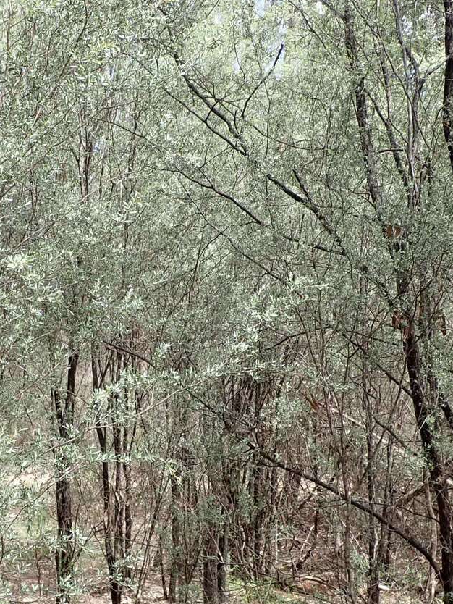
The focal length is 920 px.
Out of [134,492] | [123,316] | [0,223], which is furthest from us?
[134,492]

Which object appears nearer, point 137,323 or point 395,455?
point 395,455

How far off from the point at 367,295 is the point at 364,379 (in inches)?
18.4

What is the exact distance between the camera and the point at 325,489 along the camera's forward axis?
471 cm

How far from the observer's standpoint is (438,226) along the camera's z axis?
169 inches

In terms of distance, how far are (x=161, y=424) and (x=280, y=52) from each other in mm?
2793

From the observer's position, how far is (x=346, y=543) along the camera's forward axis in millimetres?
4578

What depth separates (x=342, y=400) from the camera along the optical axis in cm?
459

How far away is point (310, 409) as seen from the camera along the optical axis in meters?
5.40

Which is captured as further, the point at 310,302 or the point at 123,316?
the point at 123,316

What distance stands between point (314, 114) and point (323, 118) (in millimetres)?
205

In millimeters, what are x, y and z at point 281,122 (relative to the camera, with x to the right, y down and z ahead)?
(341, -1164, 6081)

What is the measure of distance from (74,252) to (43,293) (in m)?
1.58

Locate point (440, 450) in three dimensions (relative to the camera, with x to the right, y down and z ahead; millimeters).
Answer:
(977, 690, 4390)

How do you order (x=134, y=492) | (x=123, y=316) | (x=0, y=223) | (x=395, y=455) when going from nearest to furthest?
(x=0, y=223), (x=395, y=455), (x=123, y=316), (x=134, y=492)

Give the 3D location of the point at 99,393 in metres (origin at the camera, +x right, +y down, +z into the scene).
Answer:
(-0.52, 0.37, 3.69)

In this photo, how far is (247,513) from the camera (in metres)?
6.19

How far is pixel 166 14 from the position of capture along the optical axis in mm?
5396

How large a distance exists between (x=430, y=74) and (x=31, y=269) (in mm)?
2286

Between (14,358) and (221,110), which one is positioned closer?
(14,358)

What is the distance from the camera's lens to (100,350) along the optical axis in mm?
6437

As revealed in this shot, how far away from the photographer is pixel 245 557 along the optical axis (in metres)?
6.55

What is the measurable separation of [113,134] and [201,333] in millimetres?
1628
